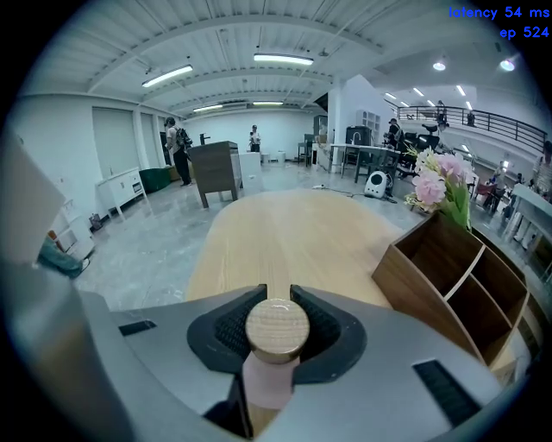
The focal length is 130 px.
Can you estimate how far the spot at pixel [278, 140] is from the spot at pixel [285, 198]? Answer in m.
5.64 m
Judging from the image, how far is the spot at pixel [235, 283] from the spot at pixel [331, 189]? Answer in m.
2.20 m
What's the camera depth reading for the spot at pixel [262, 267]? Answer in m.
0.22 m
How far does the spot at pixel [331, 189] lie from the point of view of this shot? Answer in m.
2.07 m
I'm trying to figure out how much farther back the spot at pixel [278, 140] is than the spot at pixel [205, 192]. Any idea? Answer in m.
3.54 m
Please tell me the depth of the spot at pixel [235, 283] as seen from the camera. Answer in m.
0.19 m
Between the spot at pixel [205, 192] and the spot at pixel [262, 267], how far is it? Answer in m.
1.59 m
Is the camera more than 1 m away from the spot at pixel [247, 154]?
yes
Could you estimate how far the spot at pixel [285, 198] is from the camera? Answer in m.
0.48 m
